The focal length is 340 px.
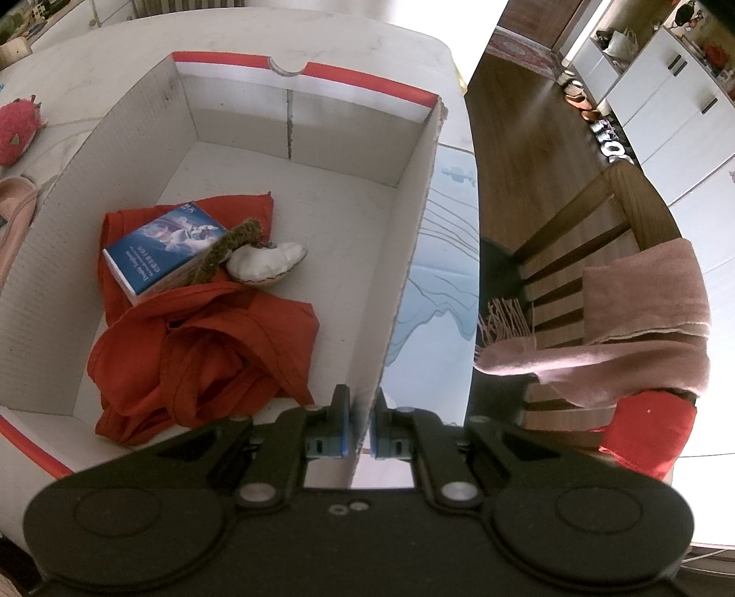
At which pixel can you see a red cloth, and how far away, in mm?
(202, 349), 190 mm

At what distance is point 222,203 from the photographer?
0.769 feet

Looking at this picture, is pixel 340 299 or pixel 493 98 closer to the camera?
pixel 340 299

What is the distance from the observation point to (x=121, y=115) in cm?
16.2

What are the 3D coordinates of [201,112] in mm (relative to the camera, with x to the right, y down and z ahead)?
(-139, -175, 235)

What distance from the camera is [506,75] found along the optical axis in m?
1.626

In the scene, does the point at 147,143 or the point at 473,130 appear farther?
the point at 473,130

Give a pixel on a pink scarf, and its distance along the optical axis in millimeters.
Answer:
[643,322], 341 millimeters

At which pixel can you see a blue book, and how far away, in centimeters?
(161, 248), 18.4 centimeters

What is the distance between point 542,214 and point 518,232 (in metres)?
0.194

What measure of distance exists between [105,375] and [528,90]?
2380mm

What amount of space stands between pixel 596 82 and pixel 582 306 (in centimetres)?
237.8

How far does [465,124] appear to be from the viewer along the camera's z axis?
1.089 ft

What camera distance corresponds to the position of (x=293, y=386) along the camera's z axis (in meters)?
0.205

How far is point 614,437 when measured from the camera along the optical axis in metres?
0.303

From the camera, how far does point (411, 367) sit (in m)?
0.244

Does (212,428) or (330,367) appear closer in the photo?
(212,428)

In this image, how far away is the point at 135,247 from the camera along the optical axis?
0.591 feet

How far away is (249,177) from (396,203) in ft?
0.421

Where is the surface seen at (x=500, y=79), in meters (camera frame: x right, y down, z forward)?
(0.846, -1.424, 1.595)
